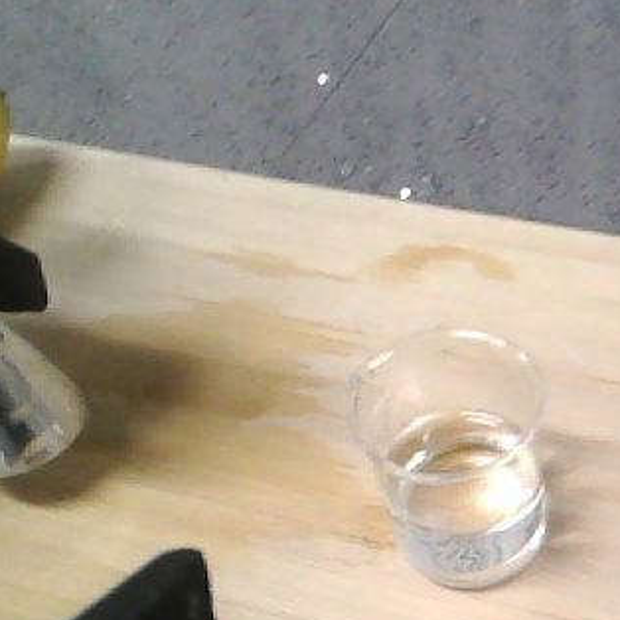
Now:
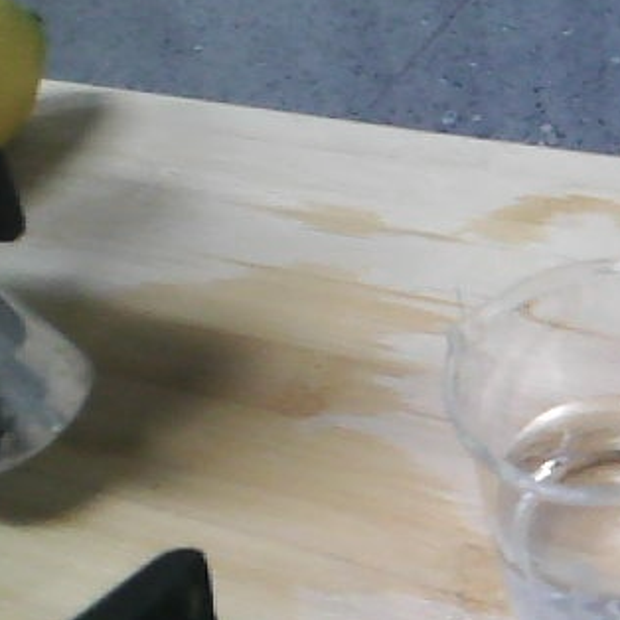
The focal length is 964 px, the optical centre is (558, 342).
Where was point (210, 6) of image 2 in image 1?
[134, 57]
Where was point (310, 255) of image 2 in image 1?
[243, 293]
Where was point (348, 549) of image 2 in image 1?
[285, 512]
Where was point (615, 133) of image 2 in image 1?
[479, 185]
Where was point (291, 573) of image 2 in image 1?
[246, 529]
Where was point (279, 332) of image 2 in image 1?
[223, 355]
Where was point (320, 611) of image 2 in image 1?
[268, 553]
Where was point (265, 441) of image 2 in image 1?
[219, 437]
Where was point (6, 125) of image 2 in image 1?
out of view
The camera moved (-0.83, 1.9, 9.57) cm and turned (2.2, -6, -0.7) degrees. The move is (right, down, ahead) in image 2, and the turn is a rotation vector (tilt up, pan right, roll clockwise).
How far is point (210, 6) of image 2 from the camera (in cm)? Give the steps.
Same point in image 1: (134, 57)
Lens distortion: small
With the camera's turn undone = (134, 57) rotated by (-2.2, 6, 0.7) degrees = (256, 103)
Disparity in y = 103 - 6 = 97 px
Pixels from centre = 103 - 342 = -239 px
Depth = (focal length × move down - pixels from centre × move ahead) / disparity = (964 × 1.9 - (-239) × 9.57) / 97 = (1831.6 - (-2287.23)) / 97 = 4118.83 / 97 = 42.5 cm
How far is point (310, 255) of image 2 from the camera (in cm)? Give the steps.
Same point in image 1: (243, 293)
Lens distortion: small
With the camera's turn undone = (243, 293) rotated by (-2.2, 6, 0.7) degrees = (352, 328)
Disparity in y = 328 - 255 = 73 px
Pixels from centre = 328 - 342 = -14 px
Depth = (focal length × move down - pixels from centre × move ahead) / disparity = (964 × 1.9 - (-14) × 9.57) / 73 = (1831.6 - (-133.98)) / 73 = 1965.58 / 73 = 26.9 cm
